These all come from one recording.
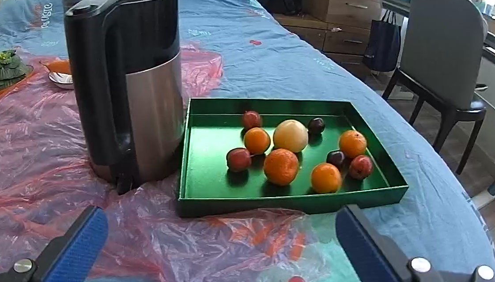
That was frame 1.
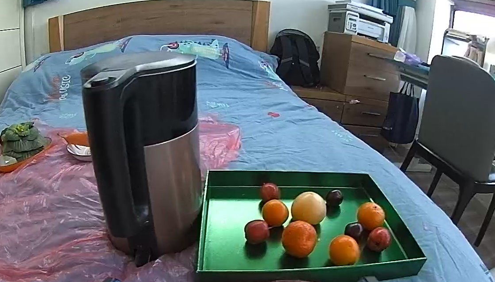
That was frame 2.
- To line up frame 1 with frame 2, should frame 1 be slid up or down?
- Down
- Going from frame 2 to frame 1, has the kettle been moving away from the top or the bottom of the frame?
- The bottom
